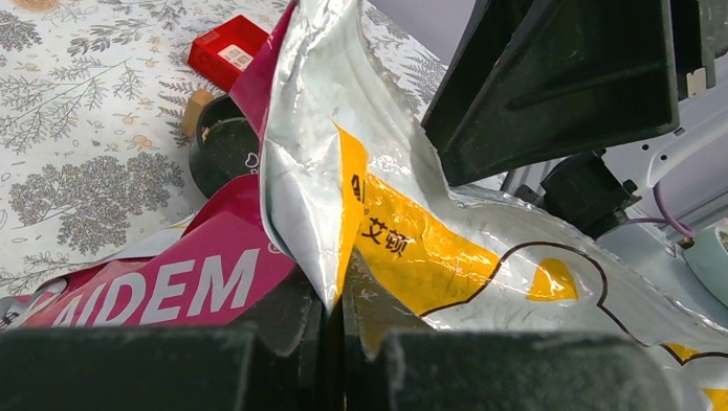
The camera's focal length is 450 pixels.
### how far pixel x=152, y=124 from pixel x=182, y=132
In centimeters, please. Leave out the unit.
2.8

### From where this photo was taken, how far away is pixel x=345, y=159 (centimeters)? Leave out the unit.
11.8

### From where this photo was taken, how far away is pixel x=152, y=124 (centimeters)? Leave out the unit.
41.7

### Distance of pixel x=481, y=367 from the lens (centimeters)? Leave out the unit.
3.3

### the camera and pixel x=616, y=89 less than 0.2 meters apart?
yes

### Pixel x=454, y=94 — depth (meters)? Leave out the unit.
0.199

